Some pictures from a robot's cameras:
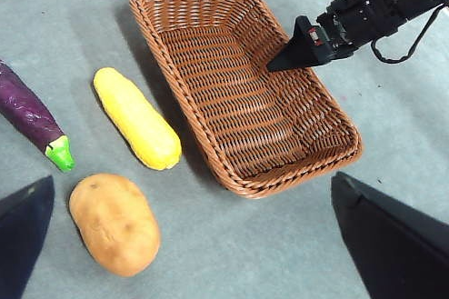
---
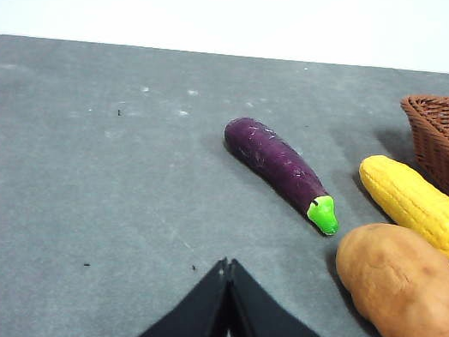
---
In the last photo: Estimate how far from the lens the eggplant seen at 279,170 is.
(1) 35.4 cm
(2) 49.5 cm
1

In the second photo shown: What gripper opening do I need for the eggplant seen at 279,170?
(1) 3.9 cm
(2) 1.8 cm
1

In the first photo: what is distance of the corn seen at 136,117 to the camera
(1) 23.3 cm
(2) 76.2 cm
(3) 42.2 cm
3

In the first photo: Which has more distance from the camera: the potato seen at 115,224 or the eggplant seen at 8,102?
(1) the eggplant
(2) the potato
1

